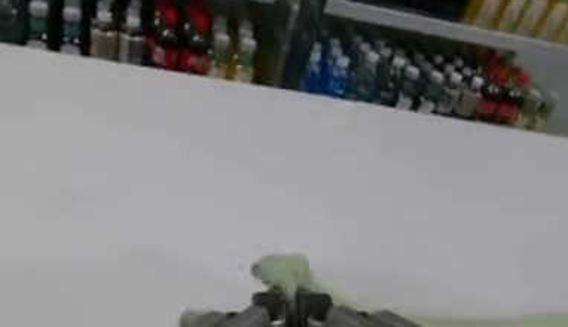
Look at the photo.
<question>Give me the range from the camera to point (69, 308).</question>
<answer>~26.3 cm</answer>
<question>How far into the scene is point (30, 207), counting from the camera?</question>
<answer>~31.4 cm</answer>
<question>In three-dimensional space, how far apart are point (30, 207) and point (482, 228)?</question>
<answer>~37.2 cm</answer>
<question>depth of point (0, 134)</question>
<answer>~36.2 cm</answer>
